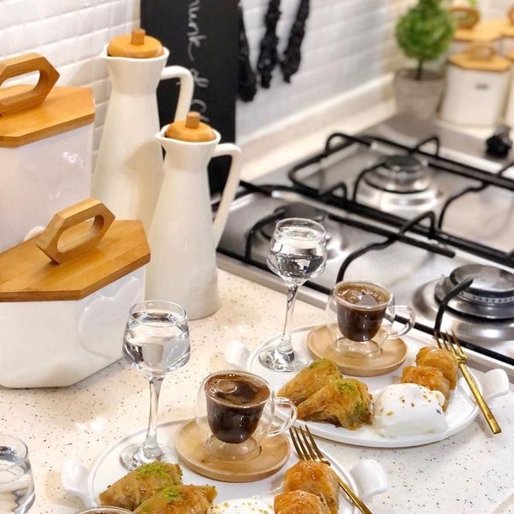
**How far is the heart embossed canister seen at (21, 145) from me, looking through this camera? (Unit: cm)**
166.2 centimetres

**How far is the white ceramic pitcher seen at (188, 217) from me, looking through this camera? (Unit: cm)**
178.2 centimetres

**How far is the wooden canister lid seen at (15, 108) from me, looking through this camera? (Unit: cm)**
170.1 centimetres

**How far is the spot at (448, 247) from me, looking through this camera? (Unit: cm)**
206.3 centimetres

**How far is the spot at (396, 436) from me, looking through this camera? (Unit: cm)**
162.6 centimetres

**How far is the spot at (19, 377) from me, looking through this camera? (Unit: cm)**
167.5 centimetres

